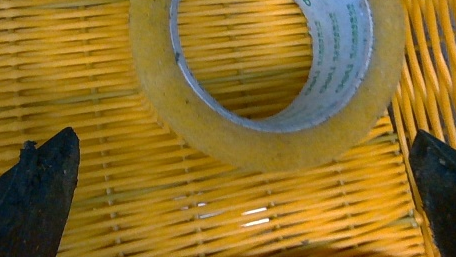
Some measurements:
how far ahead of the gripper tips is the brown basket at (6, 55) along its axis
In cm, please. 7.6 centimetres
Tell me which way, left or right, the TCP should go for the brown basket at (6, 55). Left
